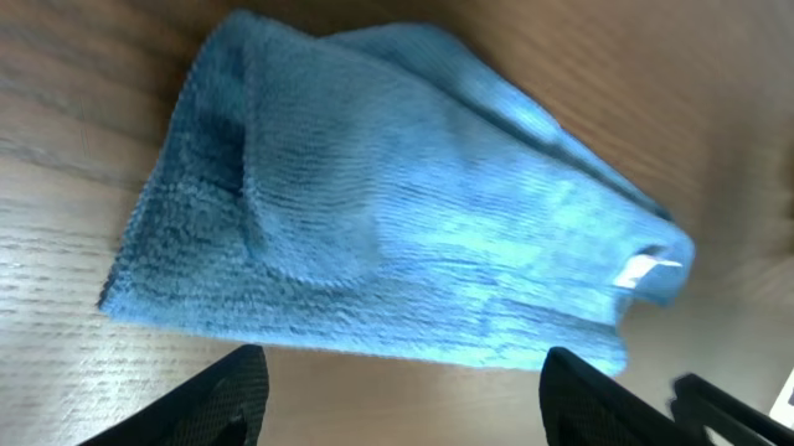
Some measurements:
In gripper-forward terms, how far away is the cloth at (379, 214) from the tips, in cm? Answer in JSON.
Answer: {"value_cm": 5.0}
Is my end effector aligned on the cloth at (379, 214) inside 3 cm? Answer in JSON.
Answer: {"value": true}
